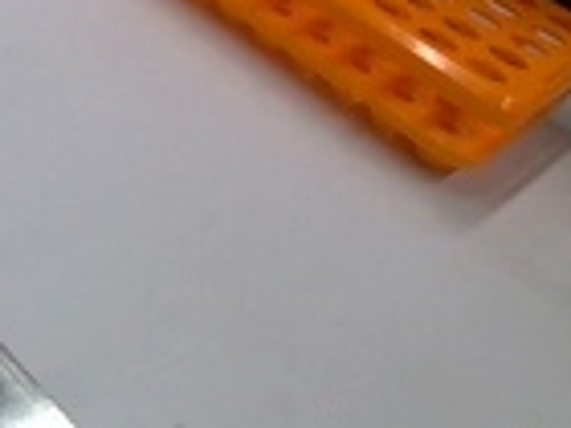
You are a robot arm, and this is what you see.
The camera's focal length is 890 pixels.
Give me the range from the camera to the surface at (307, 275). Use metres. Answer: I'd estimate 0.307 m.
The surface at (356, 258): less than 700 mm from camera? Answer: Yes
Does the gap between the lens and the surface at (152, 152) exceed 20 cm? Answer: Yes
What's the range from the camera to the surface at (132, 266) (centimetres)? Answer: I'd estimate 27.5 cm.
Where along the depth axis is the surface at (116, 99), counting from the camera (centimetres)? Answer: Maybe 33.6 cm.
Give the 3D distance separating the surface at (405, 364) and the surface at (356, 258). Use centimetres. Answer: ~4.4 cm
